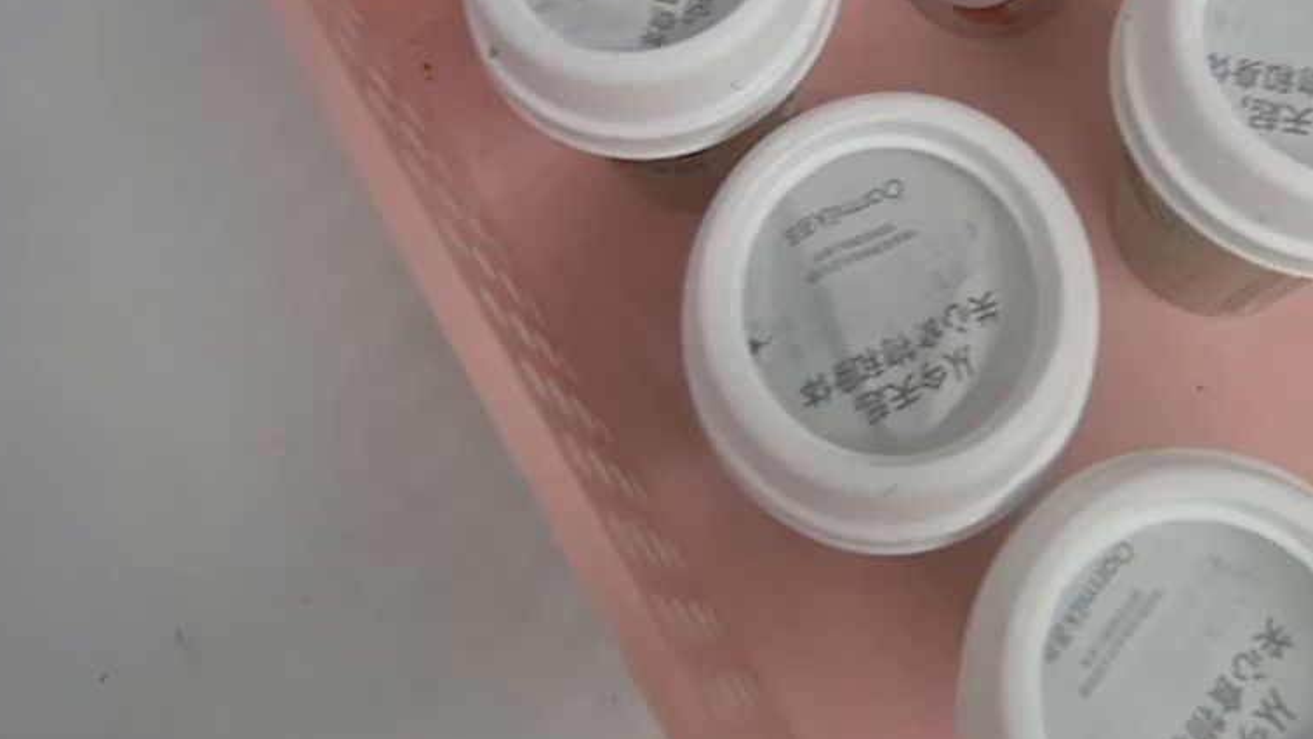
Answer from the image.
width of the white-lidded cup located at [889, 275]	2.7 inches
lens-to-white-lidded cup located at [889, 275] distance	7.9 inches
